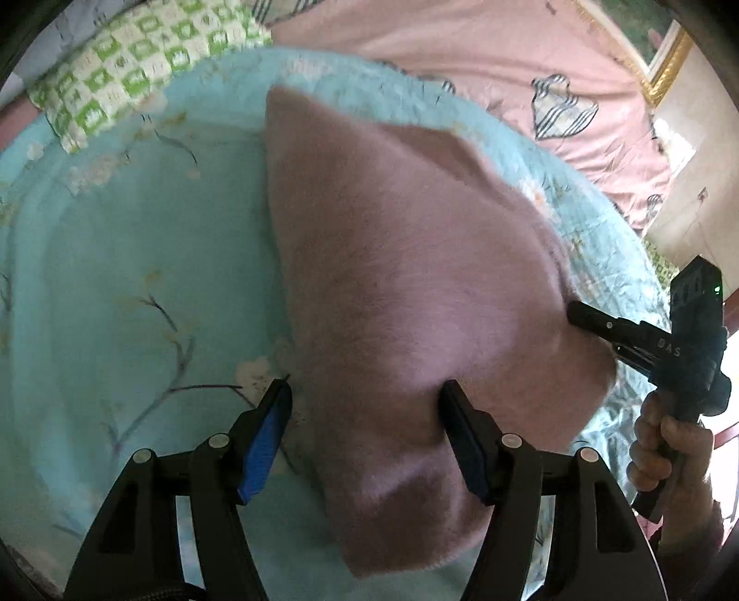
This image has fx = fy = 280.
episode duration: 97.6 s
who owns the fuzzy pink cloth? can't tell from the photo
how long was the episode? 97.6 s
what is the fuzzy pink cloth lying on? the turquoise floral bedspread
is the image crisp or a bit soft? a bit soft
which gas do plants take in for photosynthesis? carbon dioxide
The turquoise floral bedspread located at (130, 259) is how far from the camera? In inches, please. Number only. 5.2
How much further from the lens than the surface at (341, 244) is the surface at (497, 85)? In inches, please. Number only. 10.1
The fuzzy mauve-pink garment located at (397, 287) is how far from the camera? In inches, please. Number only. 4.6
